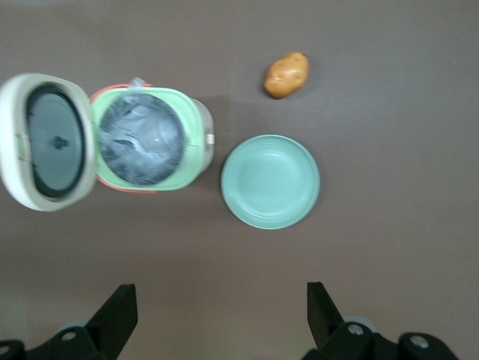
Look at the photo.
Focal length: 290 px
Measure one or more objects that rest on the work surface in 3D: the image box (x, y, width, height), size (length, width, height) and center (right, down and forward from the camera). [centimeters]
turquoise plate: [222, 135, 98, 95]; [19.8, 19.3, 2.1]; [6.4, 0.5, 61.0] cm

